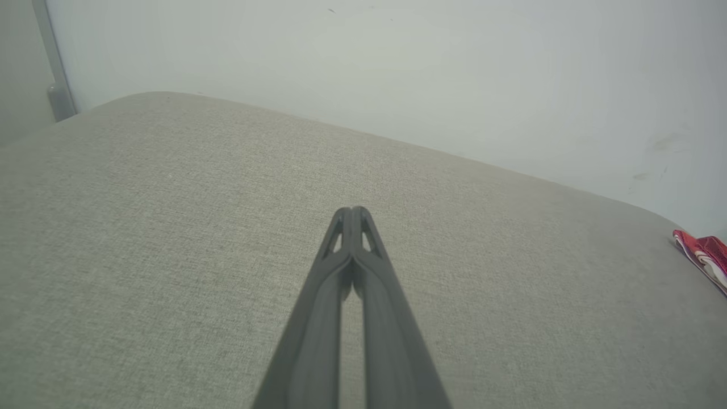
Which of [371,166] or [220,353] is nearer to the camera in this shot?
[220,353]

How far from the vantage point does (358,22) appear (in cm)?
54.8

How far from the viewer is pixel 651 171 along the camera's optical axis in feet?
2.279

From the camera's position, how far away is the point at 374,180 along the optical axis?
0.348 metres

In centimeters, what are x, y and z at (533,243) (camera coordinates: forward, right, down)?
(32.2, 19.9, 5.7)

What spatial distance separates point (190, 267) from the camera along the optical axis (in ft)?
0.671

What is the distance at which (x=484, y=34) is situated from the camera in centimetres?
54.8

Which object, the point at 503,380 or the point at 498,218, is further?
the point at 498,218

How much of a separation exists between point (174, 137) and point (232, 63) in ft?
1.169

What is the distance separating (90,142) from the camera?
11.66 inches

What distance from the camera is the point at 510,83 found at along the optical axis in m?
0.597

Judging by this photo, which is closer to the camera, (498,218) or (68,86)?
(498,218)

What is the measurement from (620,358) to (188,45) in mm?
846

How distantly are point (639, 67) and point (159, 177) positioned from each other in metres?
0.878

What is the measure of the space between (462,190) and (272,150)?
10.15 inches

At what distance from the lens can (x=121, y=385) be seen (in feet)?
0.483

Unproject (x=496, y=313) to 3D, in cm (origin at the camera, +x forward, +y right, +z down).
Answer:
(23.8, 11.6, 10.2)
